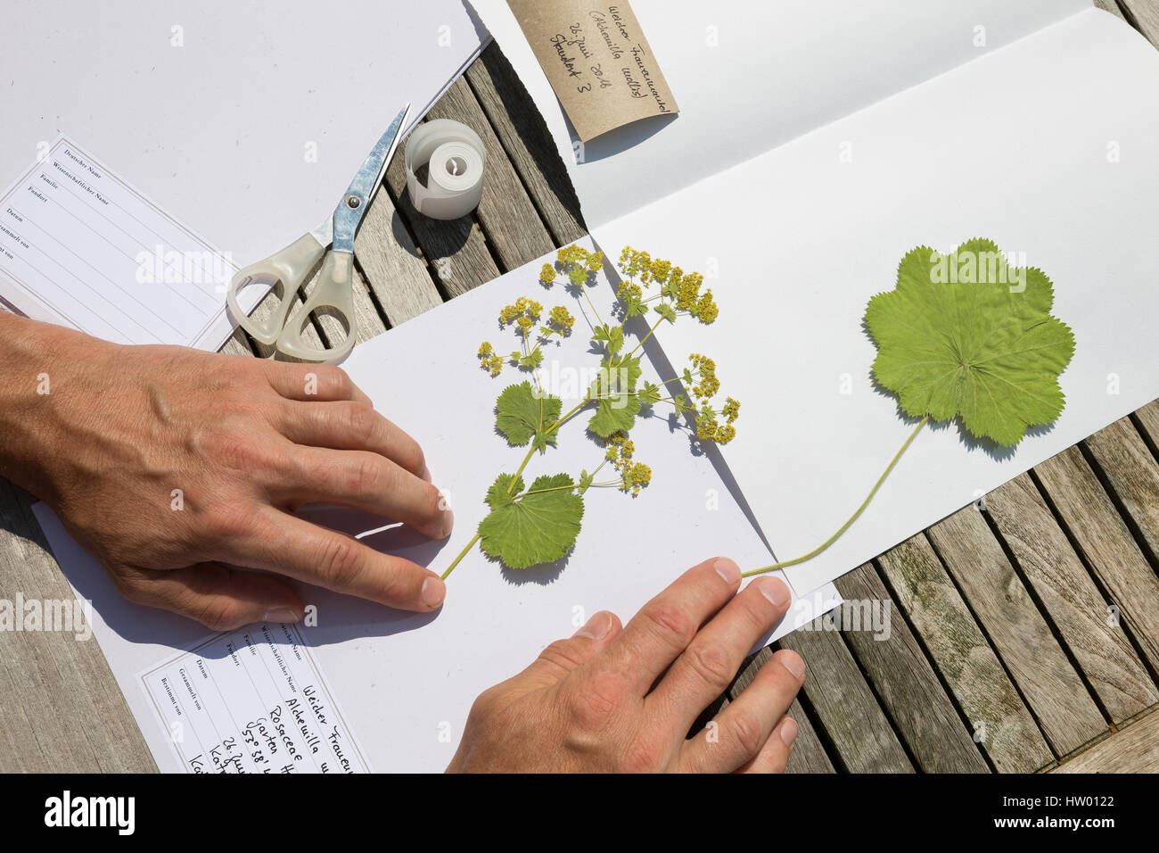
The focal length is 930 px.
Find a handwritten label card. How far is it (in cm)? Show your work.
Position in the image: (251, 706)
Edge pixels: (140, 674), (360, 748)
Apparent size = √((360 - 140)² + (748 - 674)²) = 232 px
Physical size ≈ 10.3 cm
Distance from the camera = focal length · physical size / apparent size = 930 · 10.3 / 232 = 41.3 cm
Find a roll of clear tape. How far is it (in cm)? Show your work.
Position in the image: (445, 169)
Edge pixels: (441, 119), (448, 219)
Apparent size = √((448 - 441)² + (219 - 119)²) = 100 px
Physical size ≈ 4.6 cm
Distance from the camera = focal length · physical size / apparent size = 930 · 4.6 / 100 = 42.8 cm
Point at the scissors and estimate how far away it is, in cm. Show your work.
Position in the image: (308, 259)
Edge pixels: (267, 344), (409, 106)
Apparent size = √((409 - 267)² + (344 - 106)²) = 277 px
Physical size ≈ 13.0 cm
Distance from the camera = focal length · physical size / apparent size = 930 · 13.0 / 277 = 43.6 cm
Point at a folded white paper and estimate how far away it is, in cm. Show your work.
Position in the image: (482, 595)
Edge pixels: (128, 694), (691, 444)
Apparent size = √((691 - 128)² + (694 - 444)²) = 616 px
Physical size ≈ 28.5 cm
Distance from the camera = focal length · physical size / apparent size = 930 · 28.5 / 616 = 43.0 cm
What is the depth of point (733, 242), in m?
0.453
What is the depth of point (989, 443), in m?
0.450
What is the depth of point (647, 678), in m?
0.404
